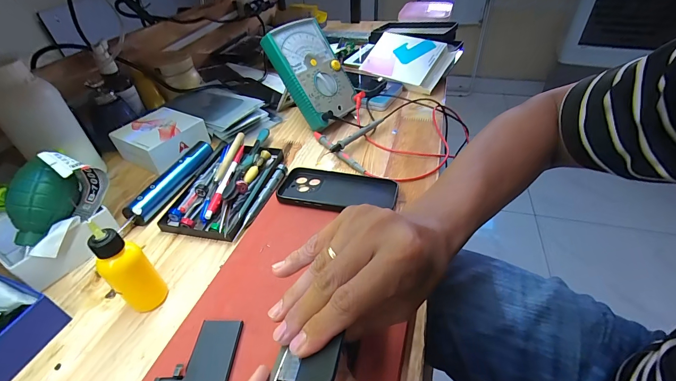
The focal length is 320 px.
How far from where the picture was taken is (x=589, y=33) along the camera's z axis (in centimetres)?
145.8

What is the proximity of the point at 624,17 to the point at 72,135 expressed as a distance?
184.4 cm

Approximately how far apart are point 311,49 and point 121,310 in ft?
1.475

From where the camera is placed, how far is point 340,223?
0.761 ft

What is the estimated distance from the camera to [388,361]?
0.855ft

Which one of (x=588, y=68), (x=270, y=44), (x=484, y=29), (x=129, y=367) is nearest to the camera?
(x=129, y=367)

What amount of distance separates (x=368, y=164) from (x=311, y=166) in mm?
88

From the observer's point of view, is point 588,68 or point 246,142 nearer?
point 246,142

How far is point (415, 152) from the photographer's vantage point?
0.487 metres

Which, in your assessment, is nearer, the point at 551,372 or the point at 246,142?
the point at 551,372

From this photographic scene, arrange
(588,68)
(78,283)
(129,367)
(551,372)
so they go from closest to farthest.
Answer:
(129,367), (78,283), (551,372), (588,68)

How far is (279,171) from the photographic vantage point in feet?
1.470

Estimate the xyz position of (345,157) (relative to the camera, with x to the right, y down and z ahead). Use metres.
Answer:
(0.011, -0.048, 0.473)

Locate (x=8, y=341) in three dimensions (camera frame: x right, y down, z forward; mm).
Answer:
(-277, 127, 269)

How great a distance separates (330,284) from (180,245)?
251mm

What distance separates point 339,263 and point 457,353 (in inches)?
12.38

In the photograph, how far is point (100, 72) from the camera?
53.1cm

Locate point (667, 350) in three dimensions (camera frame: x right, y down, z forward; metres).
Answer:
(0.302, 0.147, 0.294)

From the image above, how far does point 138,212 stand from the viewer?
1.271 feet

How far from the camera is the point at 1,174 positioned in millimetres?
424

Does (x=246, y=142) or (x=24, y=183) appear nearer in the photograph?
(x=24, y=183)

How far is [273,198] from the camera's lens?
0.408 metres

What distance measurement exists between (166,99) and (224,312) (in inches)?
18.99
